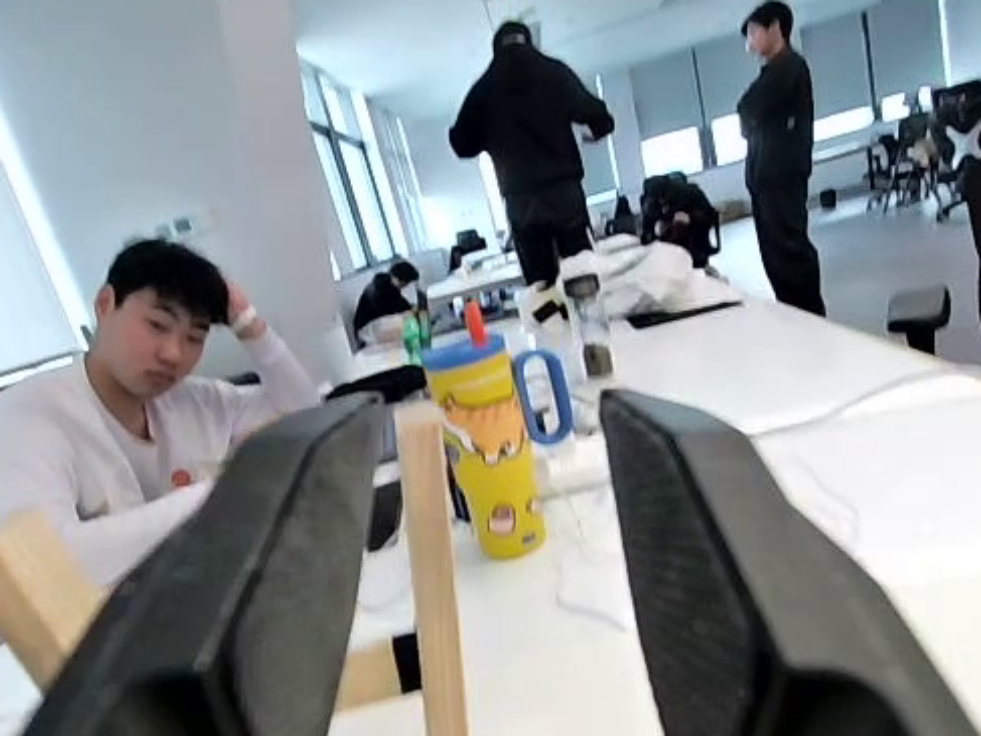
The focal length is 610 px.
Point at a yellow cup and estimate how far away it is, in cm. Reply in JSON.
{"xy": [474, 380], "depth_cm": 55.1}
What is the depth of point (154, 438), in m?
1.081
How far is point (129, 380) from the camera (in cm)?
100.2
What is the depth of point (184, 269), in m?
1.012
